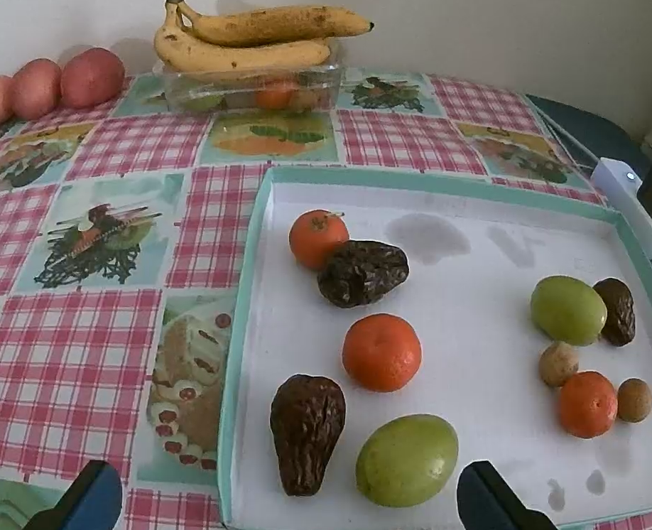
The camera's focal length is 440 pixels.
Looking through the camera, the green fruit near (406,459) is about 16.2 centimetres away.
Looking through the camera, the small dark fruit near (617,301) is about 23.8 centimetres away.
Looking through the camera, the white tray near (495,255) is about 29.0 centimetres away.
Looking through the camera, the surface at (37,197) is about 31.6 centimetres away.
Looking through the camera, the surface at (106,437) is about 18.8 centimetres away.
